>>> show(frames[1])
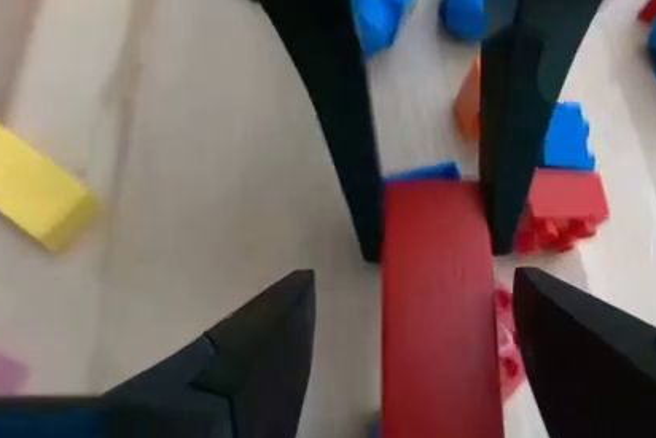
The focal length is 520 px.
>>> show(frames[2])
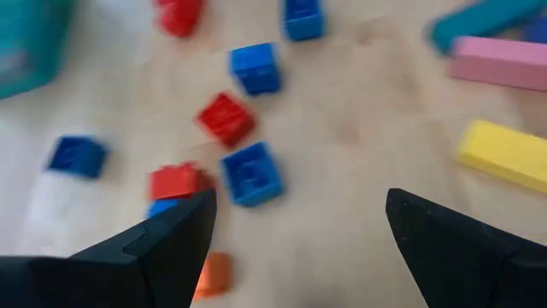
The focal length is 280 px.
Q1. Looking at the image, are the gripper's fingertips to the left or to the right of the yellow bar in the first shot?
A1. right

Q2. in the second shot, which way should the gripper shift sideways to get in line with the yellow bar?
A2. right

